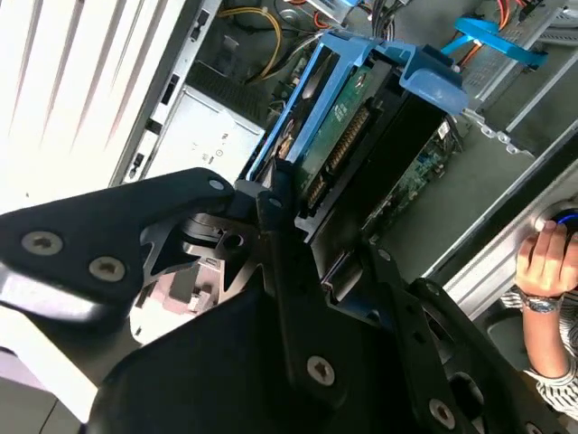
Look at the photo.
**I'd like the distance from the camera to point (316, 117). I need it in mm. Reply in plain English.**
Its depth is about 152 mm.

**Tell me the distance from the viewpoint to point (406, 221). I need it in mm. Reply in plain English.**
Its depth is about 512 mm.

**Along the viewing direction, how far away is point (140, 278) (mm)? Reply in plain English.**
About 70 mm.

**Camera distance of point (214, 334) (mm)? Reply in plain English.**
Roughly 69 mm.

**Point (506, 420) is how far from the camera (mm)? Reply in plain English.**
That's 79 mm.

